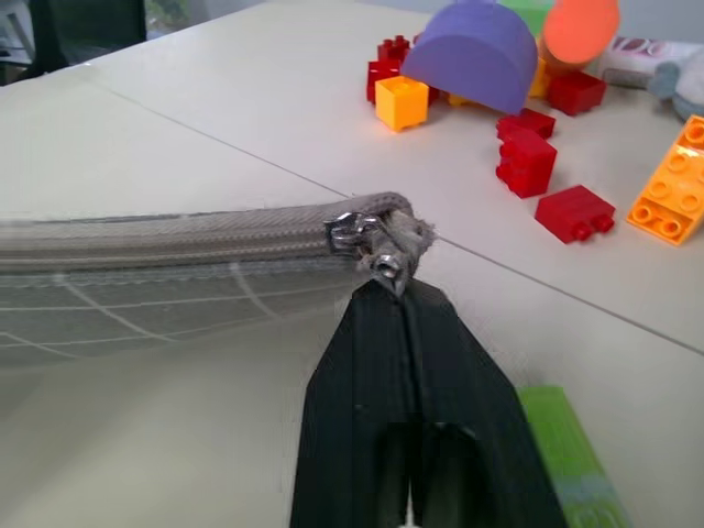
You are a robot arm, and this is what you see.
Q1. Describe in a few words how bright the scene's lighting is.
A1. Bright and evenly lit

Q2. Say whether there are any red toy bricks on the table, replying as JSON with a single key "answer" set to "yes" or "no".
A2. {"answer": "yes"}

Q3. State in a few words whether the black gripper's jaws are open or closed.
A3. Closed, jaws together

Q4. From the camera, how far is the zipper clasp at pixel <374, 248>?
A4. 8.1 cm

